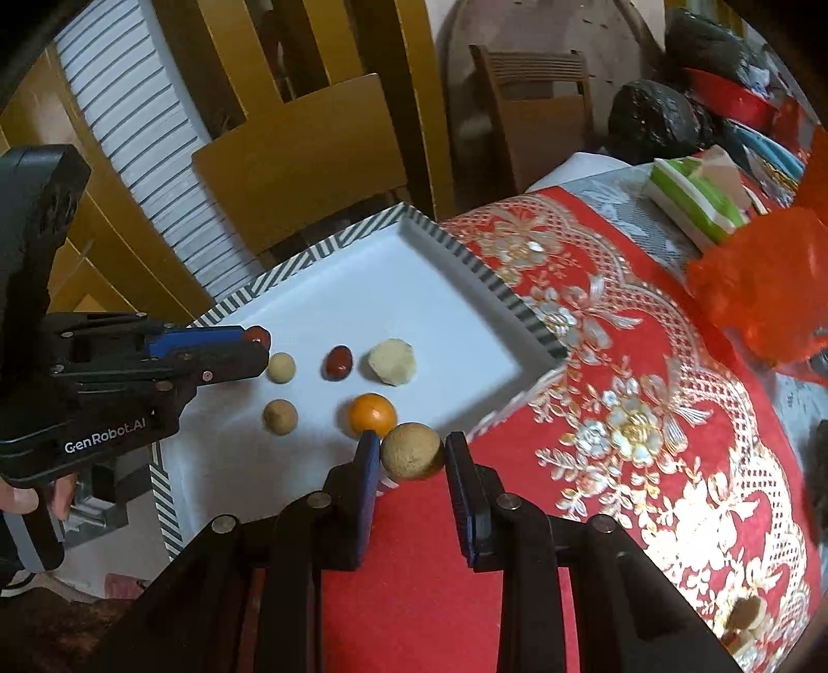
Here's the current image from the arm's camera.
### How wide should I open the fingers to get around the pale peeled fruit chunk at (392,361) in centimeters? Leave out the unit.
3.2

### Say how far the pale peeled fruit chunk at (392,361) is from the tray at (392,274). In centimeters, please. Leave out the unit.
10.9

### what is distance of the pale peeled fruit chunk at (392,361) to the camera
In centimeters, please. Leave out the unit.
22.4

